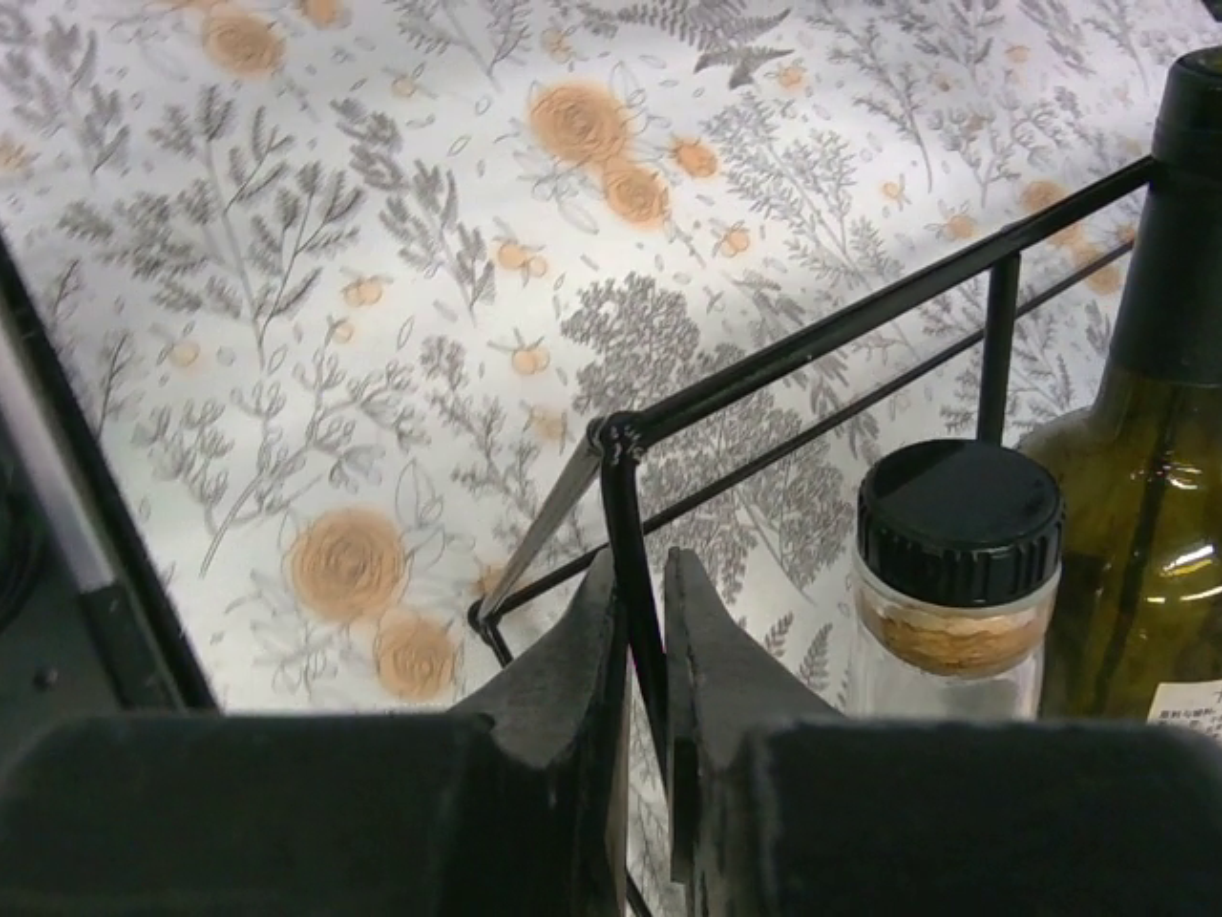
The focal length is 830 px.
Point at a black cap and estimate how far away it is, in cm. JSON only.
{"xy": [957, 495], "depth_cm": 12.2}
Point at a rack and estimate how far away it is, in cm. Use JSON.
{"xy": [619, 438], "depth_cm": 11.4}
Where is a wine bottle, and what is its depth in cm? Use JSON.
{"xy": [1194, 543], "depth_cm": 16.9}
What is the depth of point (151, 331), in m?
0.29
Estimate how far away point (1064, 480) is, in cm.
17.7
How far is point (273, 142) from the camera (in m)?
0.33
